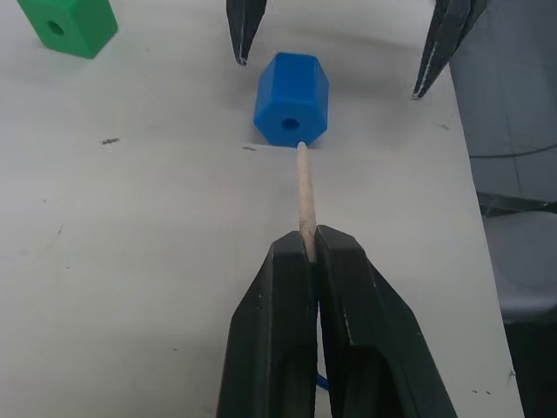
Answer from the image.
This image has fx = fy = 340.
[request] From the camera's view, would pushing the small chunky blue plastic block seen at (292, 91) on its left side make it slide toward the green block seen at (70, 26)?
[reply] No
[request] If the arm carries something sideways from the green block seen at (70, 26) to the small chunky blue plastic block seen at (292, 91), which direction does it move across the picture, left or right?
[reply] Right
